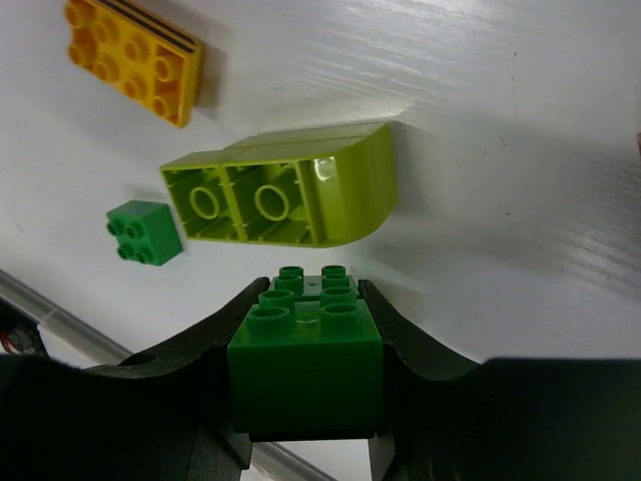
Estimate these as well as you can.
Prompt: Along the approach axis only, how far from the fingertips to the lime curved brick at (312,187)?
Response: 0.011 metres

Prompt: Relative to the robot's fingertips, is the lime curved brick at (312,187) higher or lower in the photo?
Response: higher

